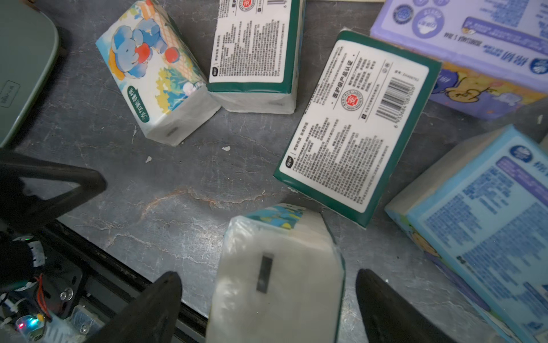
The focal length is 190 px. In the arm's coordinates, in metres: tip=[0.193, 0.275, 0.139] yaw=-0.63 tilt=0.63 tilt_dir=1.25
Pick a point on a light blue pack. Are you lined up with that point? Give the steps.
Light blue pack: pixel (471, 211)
Spot straight below the gripper: (293, 234)
Gap right in the image ≈ 0.133 m
Gap up in the image ≈ 0.030 m
Image right, in the arm's axes = (cos(yaw), sin(yaw)) = (cos(-0.63), sin(-0.63)) = (0.808, -0.589)
Image up, in the arm's axes = (-sin(yaw), cos(yaw)) = (0.589, 0.808)
Move = gap right × image right + gap up × image up = 0.133 × (0.808, -0.589) + 0.030 × (0.589, 0.808) = (0.125, -0.054) m
Target = tip + move = (0.193, 0.275) + (0.125, -0.054) = (0.318, 0.221) m
Distance to move = √(0.125² + (-0.054)²) = 0.136 m
Lined up (within 0.02 m)? 0.136 ≥ 0.02, so no
